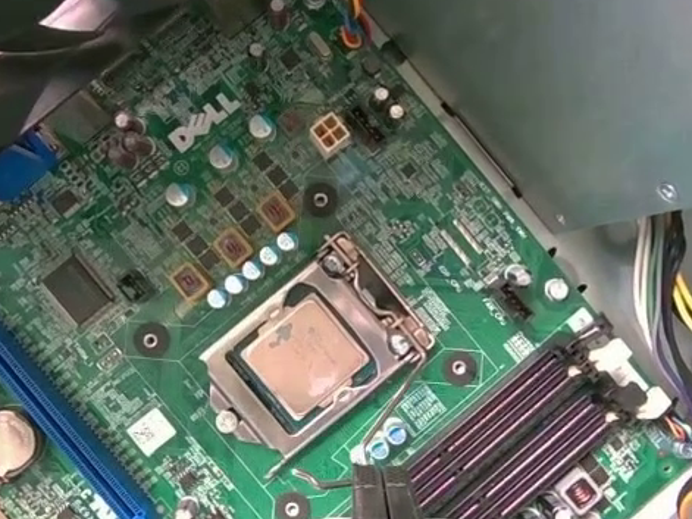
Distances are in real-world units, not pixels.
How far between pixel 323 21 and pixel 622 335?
15.3 centimetres

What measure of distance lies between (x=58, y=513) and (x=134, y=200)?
4.17 inches

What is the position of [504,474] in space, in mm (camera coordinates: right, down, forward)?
(52, 71, 190)

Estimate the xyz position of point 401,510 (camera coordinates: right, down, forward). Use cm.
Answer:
(1.2, 5.3, 12.2)

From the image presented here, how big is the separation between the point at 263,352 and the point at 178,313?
3.2cm

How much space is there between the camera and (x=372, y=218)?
7.73 inches

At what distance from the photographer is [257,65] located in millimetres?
192

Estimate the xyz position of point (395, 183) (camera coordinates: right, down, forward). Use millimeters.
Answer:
(17, -26, 197)

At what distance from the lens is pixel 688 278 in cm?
21.3

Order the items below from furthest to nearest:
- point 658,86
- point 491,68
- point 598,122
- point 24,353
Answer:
point 24,353 → point 491,68 → point 598,122 → point 658,86

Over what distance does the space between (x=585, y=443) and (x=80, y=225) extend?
0.599ft

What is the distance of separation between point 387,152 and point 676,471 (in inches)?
5.86

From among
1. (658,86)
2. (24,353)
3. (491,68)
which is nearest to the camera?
(658,86)

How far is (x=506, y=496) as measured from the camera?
19.0cm

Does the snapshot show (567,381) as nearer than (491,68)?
No

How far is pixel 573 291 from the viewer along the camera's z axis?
19.9 centimetres

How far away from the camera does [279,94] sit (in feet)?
0.64

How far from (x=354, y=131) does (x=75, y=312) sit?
0.11 m

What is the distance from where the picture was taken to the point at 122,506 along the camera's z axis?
179 mm

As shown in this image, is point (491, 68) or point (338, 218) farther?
point (338, 218)

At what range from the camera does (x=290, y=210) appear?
187 millimetres

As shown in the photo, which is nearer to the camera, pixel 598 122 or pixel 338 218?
pixel 598 122

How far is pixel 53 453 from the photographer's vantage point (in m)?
0.19
